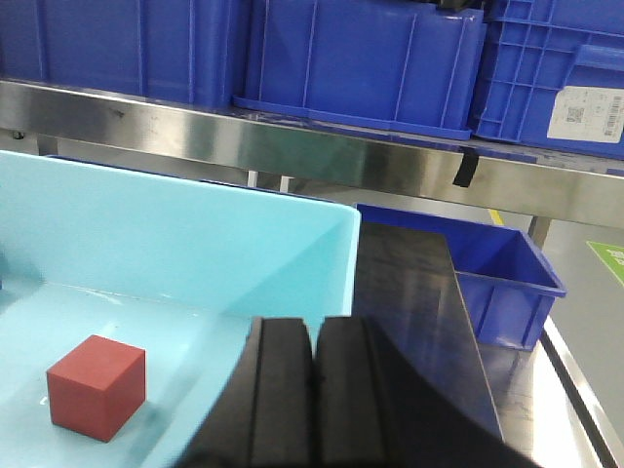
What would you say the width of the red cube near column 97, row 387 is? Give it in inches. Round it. 2 in.
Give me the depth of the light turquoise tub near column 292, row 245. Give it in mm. 339 mm.
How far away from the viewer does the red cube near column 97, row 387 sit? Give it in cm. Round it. 23 cm.
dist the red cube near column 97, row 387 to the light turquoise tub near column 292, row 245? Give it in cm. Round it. 15 cm.
